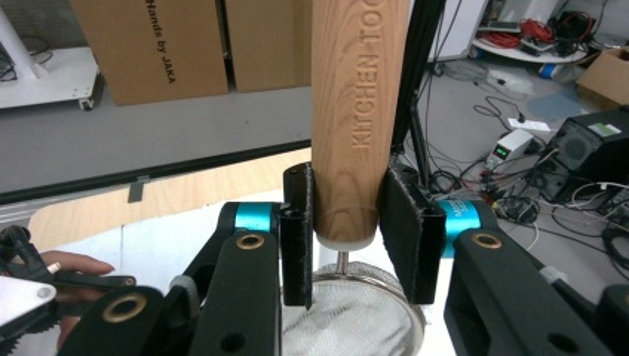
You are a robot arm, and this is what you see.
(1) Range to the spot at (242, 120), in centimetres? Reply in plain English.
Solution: The depth of the spot at (242, 120) is 171.2 centimetres.
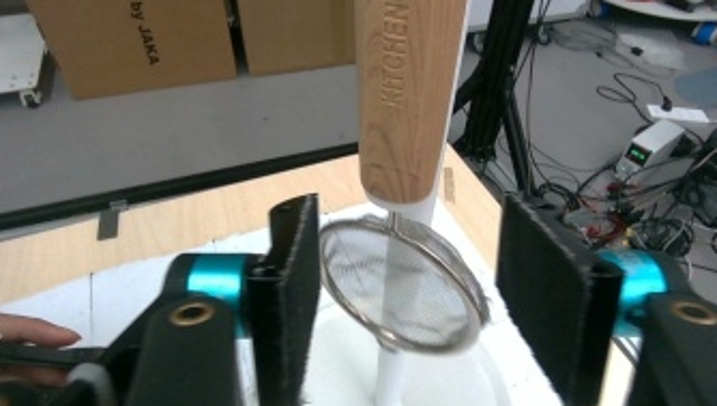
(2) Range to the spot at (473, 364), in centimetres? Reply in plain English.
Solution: The depth of the spot at (473, 364) is 39.7 centimetres.
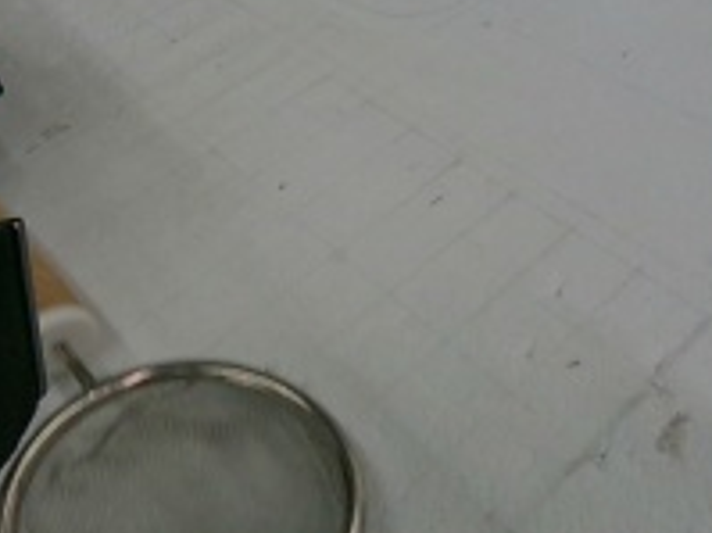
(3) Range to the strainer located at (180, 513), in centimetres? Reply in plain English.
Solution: The depth of the strainer located at (180, 513) is 16.2 centimetres.
